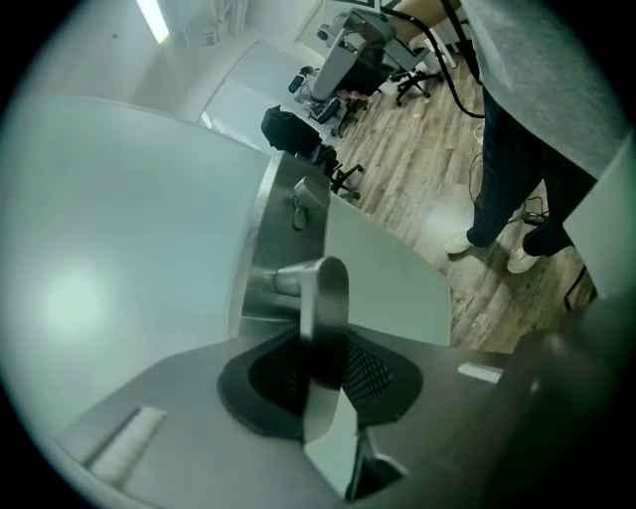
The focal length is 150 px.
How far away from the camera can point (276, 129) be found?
3.633 ft

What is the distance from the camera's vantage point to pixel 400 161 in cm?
105.5

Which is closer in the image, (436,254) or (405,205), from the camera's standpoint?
(436,254)

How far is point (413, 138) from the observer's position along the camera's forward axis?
0.976 meters

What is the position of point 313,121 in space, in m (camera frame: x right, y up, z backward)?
(-0.093, 2.140, -2.038)

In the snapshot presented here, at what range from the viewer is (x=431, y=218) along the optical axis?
2.576ft

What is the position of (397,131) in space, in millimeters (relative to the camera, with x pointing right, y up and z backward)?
(770, 1159, -1133)

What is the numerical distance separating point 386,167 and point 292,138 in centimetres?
88.4

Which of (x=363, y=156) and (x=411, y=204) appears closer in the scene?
(x=411, y=204)

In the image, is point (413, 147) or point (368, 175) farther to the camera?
point (368, 175)

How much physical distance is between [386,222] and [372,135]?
46.86 inches

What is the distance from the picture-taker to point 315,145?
1.202 metres

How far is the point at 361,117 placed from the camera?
171.6cm

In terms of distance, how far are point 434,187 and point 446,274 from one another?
1.865ft

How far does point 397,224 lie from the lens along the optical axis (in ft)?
3.196

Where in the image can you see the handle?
[325, 289]

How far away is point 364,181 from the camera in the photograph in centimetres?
136.5

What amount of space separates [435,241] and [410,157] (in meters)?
0.735
